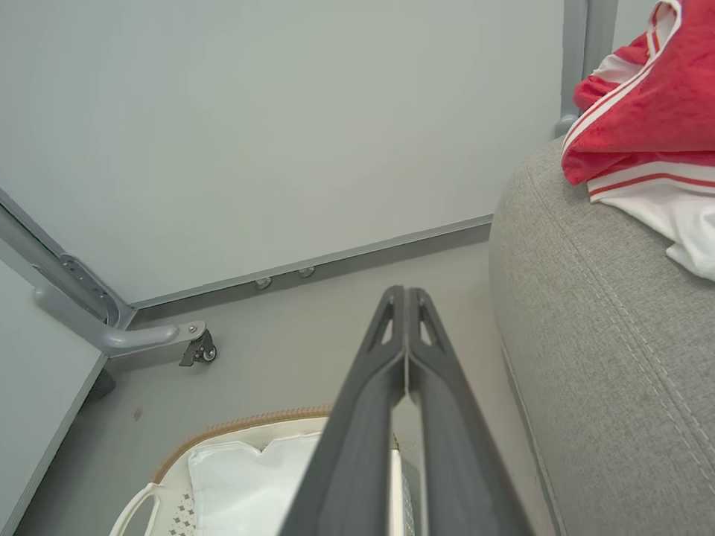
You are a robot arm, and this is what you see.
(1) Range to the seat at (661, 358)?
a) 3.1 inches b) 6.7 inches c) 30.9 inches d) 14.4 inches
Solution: b
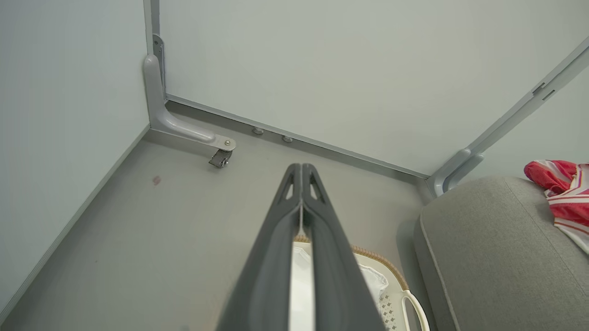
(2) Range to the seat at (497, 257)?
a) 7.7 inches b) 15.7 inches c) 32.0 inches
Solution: b
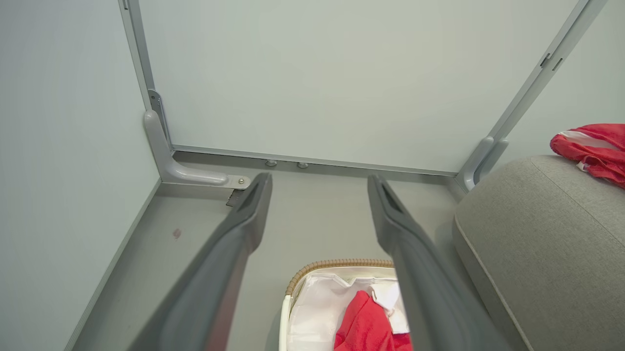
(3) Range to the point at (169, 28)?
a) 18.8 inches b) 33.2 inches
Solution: a
